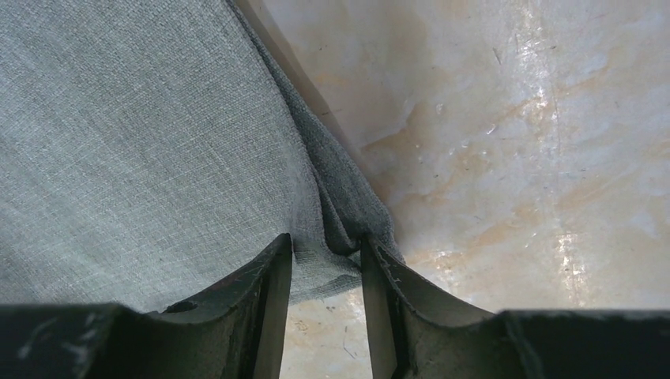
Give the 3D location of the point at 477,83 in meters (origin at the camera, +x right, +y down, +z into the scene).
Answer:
(0.045, -0.034, 0.108)

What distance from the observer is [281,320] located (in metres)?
0.12

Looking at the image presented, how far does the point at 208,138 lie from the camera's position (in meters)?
0.14

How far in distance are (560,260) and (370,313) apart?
8.4 cm

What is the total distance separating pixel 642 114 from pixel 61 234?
263 millimetres

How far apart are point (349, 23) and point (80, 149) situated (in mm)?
133

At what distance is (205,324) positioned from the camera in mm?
48

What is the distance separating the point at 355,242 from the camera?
5.68 inches

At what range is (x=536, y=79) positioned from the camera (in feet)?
0.34

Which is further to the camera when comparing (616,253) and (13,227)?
(13,227)

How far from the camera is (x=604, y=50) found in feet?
0.32

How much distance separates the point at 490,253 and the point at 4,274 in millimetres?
293

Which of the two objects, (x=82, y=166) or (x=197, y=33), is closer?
(x=197, y=33)

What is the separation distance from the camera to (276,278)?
10.4 centimetres

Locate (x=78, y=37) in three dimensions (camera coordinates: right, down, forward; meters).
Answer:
(-0.095, -0.057, 0.125)

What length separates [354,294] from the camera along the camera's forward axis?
172 mm

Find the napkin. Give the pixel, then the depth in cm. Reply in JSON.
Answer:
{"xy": [142, 142], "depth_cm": 14.4}
